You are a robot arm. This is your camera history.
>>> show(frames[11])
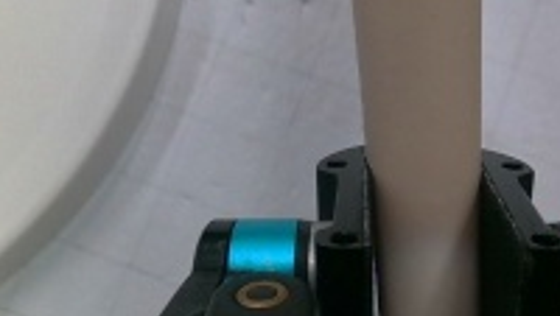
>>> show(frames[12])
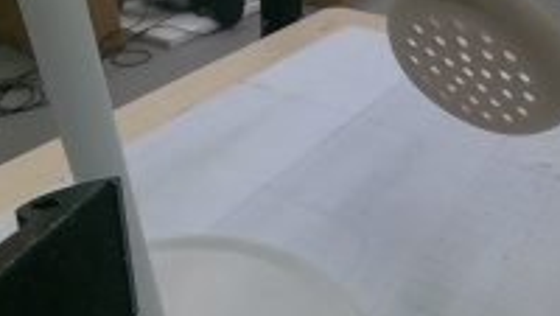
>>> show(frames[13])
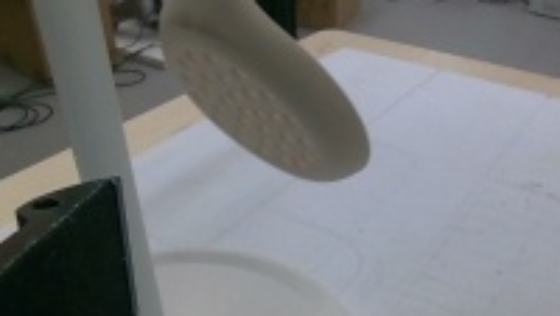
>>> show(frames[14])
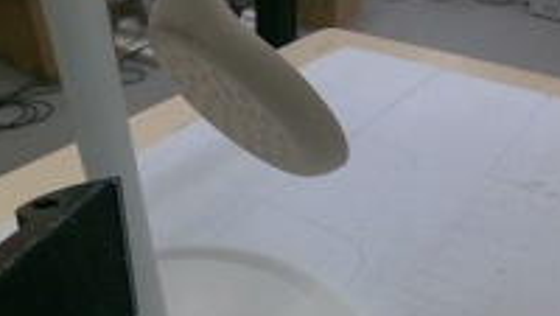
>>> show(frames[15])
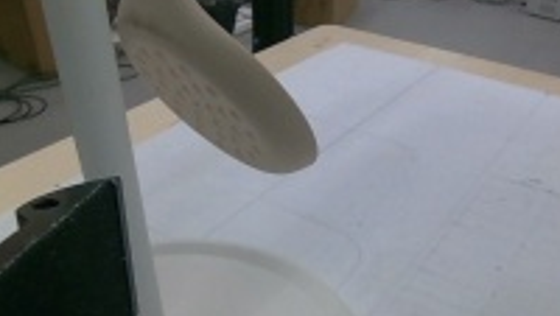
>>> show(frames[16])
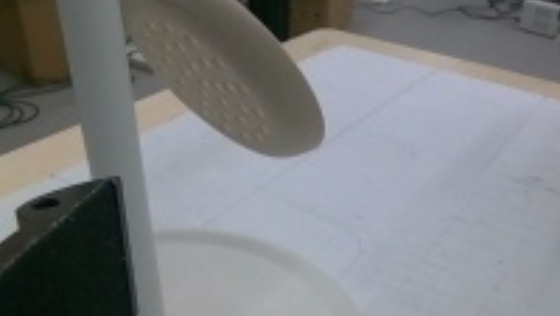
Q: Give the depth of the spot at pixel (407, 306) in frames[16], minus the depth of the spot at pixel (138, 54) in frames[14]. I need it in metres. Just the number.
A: -2.138
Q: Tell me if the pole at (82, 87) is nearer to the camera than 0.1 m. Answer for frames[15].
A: no
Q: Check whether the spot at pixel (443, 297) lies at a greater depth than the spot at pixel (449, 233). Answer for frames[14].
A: no
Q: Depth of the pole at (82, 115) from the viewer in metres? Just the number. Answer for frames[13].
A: 0.220
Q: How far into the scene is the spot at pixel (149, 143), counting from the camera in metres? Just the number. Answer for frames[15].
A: 0.523
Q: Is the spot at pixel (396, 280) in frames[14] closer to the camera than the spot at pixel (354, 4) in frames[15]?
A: yes
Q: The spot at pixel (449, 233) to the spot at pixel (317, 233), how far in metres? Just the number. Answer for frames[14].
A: 0.092
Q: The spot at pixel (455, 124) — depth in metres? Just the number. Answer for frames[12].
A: 0.514
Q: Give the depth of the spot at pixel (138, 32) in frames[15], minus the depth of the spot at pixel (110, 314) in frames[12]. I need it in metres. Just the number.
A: 0.139
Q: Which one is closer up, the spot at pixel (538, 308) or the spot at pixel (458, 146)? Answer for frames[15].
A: spot at pixel (538, 308)
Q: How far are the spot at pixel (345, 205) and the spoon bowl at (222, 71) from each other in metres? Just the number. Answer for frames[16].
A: 0.212
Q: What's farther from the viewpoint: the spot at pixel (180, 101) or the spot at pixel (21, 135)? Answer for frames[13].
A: spot at pixel (21, 135)
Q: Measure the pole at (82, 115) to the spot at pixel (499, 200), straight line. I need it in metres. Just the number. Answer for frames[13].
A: 0.331
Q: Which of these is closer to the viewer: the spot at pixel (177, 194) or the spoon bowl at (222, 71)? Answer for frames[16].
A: spoon bowl at (222, 71)
